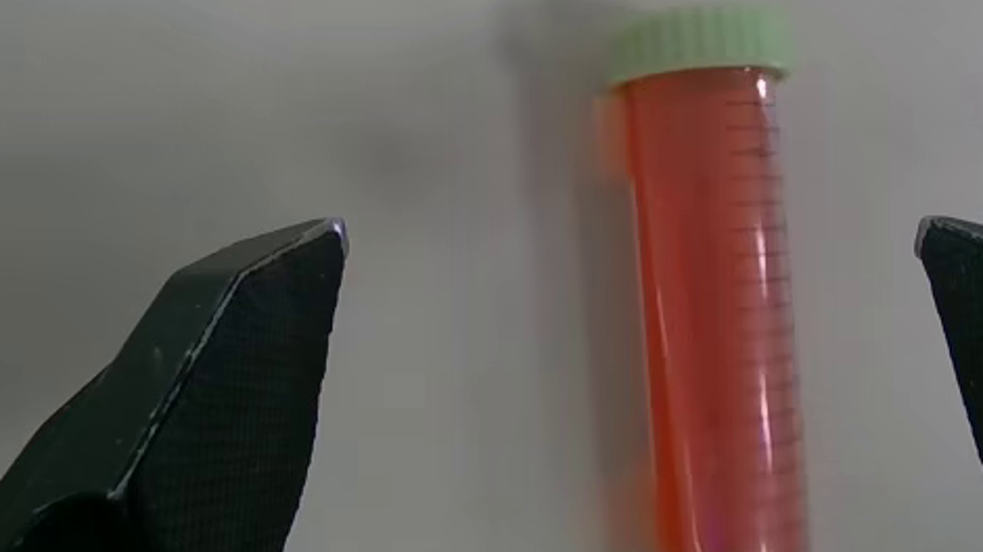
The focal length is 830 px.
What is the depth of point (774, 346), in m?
0.153
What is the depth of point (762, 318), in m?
0.151
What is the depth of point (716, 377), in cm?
14.9
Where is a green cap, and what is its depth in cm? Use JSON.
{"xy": [718, 36], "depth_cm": 15.0}
